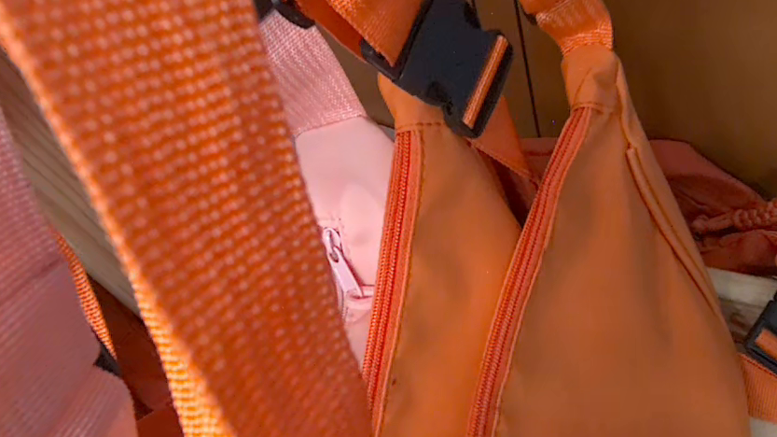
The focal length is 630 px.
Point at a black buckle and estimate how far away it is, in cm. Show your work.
Location: (448, 59)
Opposite edges: (414, 96), (481, 28)
Span in pixels = √((481 − 414)² + (96 − 28)²) = 95 px
True span ≈ 3.8 cm
Distance = focal length × true span ÷ span in pixels = 630 × 3.8 ÷ 95 = 25.2 cm
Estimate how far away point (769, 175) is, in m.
0.404
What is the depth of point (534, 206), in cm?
27.2
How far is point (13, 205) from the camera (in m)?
0.119
